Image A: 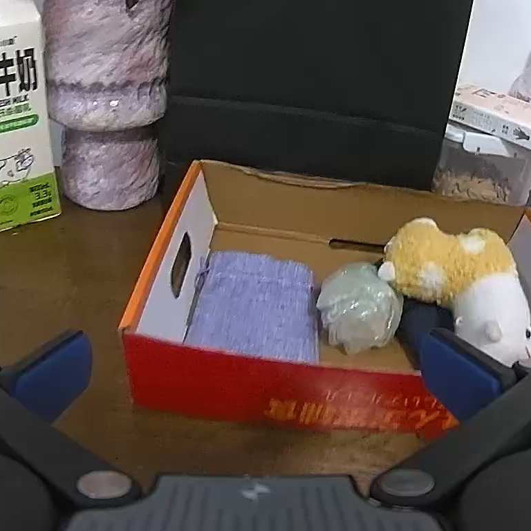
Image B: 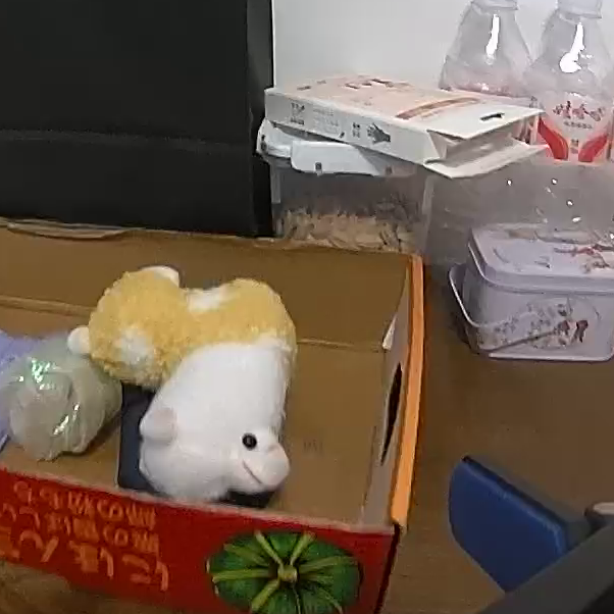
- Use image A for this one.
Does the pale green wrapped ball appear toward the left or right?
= right
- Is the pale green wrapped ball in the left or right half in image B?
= left
